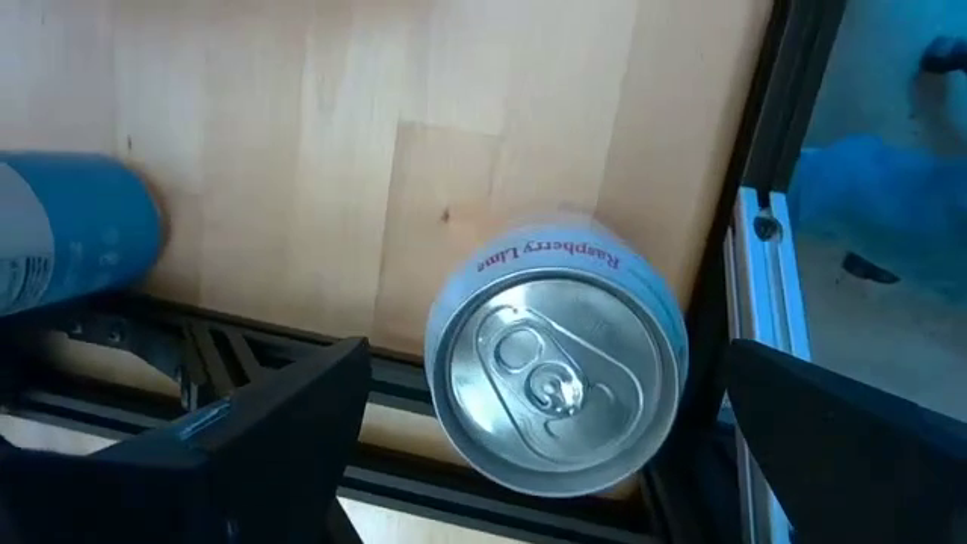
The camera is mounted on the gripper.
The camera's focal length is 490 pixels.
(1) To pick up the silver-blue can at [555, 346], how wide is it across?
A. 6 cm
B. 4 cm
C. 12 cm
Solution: A
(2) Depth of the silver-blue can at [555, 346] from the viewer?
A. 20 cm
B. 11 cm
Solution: B
